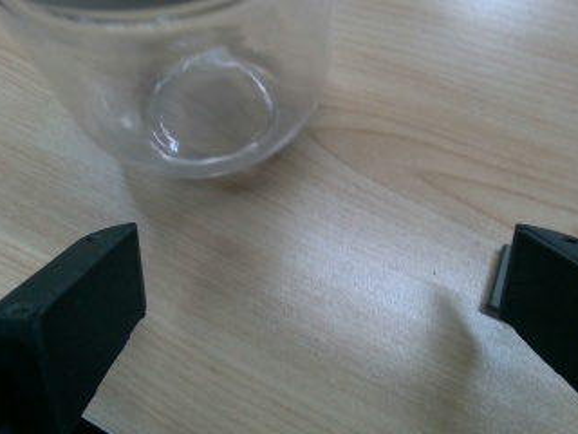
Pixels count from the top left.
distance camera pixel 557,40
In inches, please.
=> 6.1 in.
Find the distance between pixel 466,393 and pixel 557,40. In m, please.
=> 0.141 m.
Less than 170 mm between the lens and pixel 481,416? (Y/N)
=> Y.
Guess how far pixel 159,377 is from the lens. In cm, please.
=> 10.6 cm.
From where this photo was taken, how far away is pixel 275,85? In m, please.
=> 0.149 m.
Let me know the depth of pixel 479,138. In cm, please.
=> 13.7 cm.
